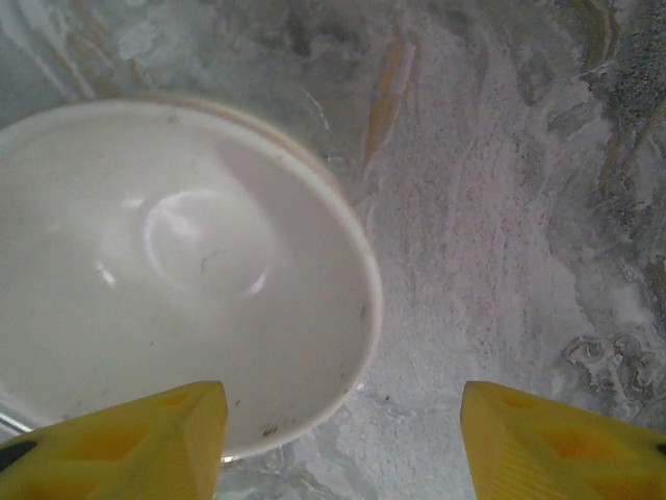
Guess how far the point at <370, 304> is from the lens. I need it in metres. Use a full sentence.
From the look of it, the point at <370, 304> is 0.116 meters from the camera.
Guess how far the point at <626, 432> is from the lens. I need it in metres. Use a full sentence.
From the look of it, the point at <626, 432> is 0.066 meters from the camera.
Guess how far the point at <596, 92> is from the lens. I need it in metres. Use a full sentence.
From the look of it, the point at <596, 92> is 0.174 meters from the camera.
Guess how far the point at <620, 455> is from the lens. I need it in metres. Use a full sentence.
From the look of it, the point at <620, 455> is 0.061 meters from the camera.
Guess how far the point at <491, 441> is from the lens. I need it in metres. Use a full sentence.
From the look of it, the point at <491, 441> is 0.076 meters from the camera.
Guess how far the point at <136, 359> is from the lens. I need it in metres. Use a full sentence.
From the look of it, the point at <136, 359> is 0.151 meters from the camera.
